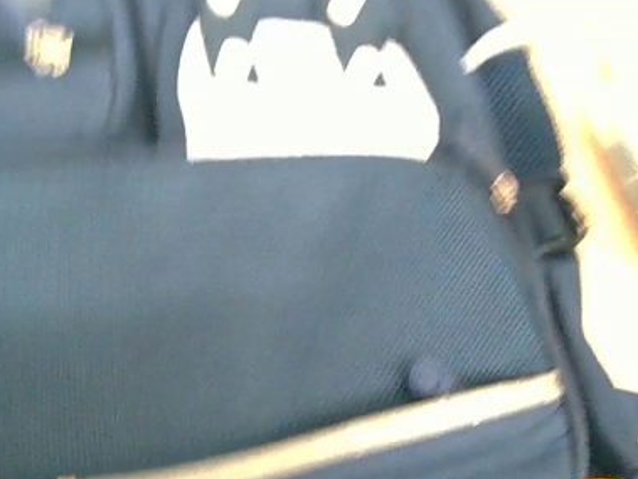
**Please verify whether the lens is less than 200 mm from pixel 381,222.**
No

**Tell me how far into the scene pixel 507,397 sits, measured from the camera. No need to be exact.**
Around 224 mm

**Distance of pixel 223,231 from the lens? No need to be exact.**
Around 220 mm

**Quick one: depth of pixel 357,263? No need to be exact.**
Around 235 mm

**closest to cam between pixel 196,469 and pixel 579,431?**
Pixel 196,469

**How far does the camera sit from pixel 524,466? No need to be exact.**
Around 212 mm

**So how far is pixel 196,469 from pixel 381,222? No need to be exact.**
Around 113 mm

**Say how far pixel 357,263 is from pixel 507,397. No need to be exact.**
Around 69 mm

